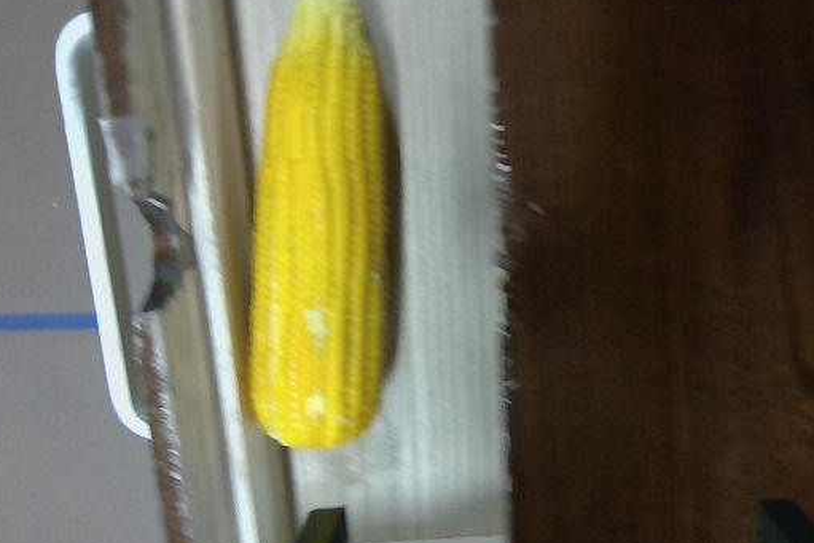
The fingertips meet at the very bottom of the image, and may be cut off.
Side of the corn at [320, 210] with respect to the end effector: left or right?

Left, judging by the image.

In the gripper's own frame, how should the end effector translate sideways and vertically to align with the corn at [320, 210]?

Shift 2.9 in left and 2.5 in up.

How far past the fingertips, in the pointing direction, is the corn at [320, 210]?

Approx. 4.4 in.

